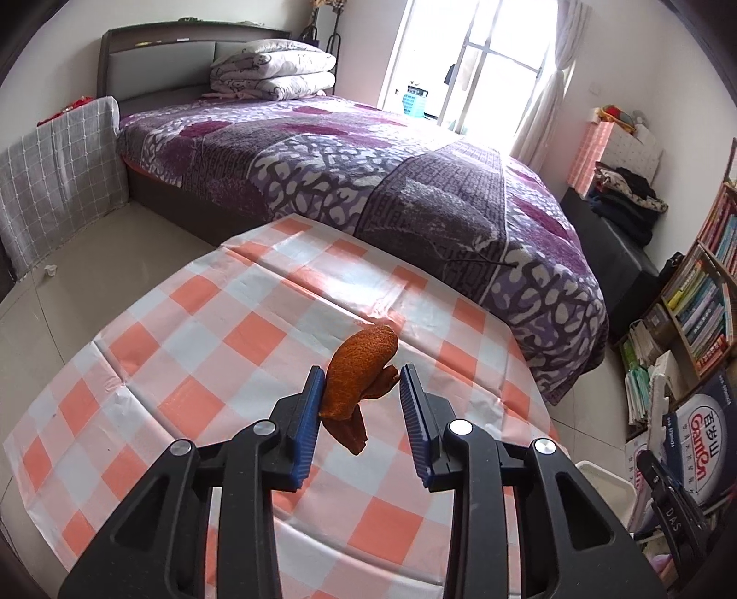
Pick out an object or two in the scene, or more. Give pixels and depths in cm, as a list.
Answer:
- checked tablecloth (194, 323): 29.9 cm
- purple bed (369, 166): 52.8 cm

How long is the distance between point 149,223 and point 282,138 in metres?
0.640

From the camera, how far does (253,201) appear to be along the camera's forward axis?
571 millimetres

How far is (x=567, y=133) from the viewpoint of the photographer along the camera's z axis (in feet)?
4.868

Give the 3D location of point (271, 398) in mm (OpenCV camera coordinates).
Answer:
(-93, 94, 268)

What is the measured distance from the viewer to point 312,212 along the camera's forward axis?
531mm

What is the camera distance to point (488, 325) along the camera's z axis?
422mm

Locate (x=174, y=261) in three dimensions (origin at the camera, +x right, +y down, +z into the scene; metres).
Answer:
(-0.569, -0.132, 0.715)

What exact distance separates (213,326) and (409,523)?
30.0 cm

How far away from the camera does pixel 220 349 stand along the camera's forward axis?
0.943ft

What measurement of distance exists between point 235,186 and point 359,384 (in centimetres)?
63.0

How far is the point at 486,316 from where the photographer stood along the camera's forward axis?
1.435ft

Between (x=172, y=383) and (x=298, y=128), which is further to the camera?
(x=298, y=128)

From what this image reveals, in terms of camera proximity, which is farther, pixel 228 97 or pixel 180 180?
pixel 228 97

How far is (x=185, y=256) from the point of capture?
0.740 metres

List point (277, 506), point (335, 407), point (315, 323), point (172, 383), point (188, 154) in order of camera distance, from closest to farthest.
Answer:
point (335, 407)
point (277, 506)
point (172, 383)
point (315, 323)
point (188, 154)

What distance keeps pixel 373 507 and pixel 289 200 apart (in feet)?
1.771

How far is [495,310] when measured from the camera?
46.5 centimetres
